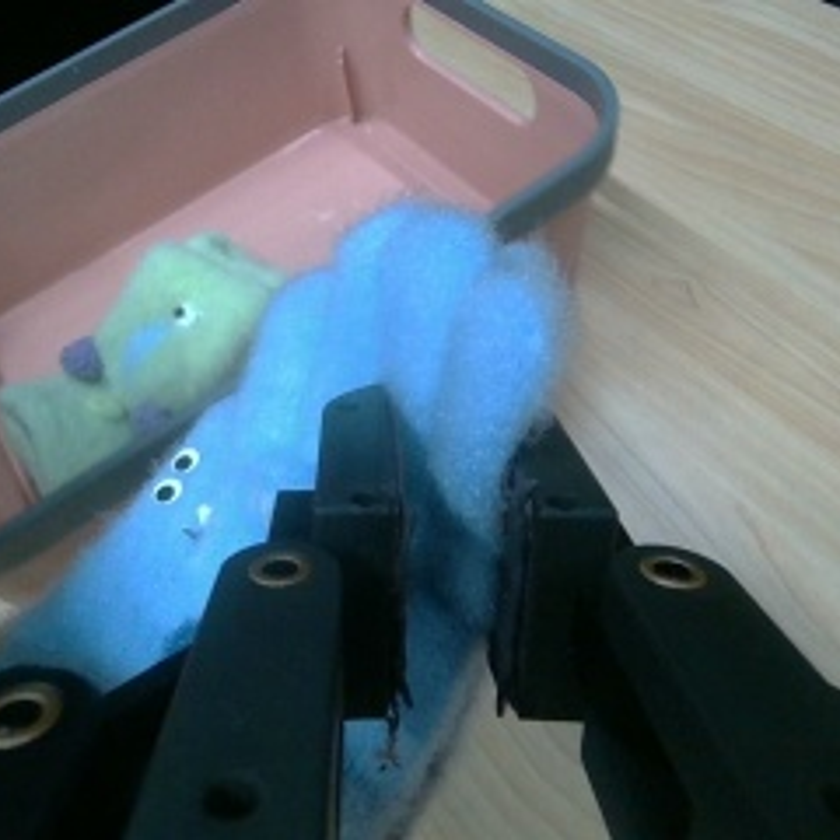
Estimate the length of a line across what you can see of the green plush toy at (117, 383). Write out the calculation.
True size ~ 10.8 cm
Edge pixels: (27, 468), (250, 260)
Size in the image = sqrt((250 - 27)**2 + (468 - 260)**2) = 305 px
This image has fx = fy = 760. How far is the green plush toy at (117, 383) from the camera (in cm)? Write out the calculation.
Distance from the camera = focal length * true size / size in the image = 760 * 10.8 / 305 = 26.9 cm
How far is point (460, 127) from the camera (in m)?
0.331
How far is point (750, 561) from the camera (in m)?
0.244
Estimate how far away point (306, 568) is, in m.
0.070
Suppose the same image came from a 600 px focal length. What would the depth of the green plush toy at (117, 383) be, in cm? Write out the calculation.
Distance from the camera = focal length * true size / size in the image = 600 * 10.8 / 305 = 21.2 cm
